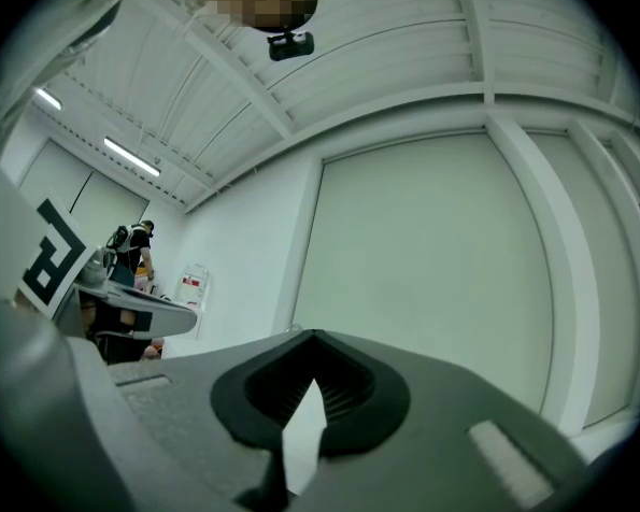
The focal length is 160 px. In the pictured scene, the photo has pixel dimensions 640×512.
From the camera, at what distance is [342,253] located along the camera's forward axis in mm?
1028

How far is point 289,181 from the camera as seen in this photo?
1391mm

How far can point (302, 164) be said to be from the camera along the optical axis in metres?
1.400

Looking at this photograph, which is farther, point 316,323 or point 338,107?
point 338,107

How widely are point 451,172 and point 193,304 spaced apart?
8.033 feet

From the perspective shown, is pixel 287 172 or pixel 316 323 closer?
pixel 316 323

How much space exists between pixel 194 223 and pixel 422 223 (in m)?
3.526

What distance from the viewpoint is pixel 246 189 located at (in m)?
1.807

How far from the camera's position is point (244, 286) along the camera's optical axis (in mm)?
1172

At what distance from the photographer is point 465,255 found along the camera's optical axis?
67.3 centimetres

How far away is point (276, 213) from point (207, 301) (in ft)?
3.714

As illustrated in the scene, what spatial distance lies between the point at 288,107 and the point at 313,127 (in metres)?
0.358

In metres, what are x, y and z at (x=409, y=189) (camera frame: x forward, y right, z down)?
(0.946, 0.585, -0.428)

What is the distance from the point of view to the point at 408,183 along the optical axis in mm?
967

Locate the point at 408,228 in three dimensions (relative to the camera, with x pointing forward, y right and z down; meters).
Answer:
(0.872, 0.510, -0.156)

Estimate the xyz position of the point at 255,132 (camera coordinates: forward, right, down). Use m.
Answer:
(1.507, -0.729, -1.408)

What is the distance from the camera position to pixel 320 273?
1.055 metres

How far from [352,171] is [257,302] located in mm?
1255

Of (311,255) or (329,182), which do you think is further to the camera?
(329,182)

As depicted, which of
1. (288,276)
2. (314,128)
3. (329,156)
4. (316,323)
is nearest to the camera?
(316,323)

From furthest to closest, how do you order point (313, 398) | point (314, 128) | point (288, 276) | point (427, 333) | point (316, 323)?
point (314, 128), point (288, 276), point (316, 323), point (427, 333), point (313, 398)

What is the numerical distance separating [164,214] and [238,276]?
3.404 meters

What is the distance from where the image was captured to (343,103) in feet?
3.702
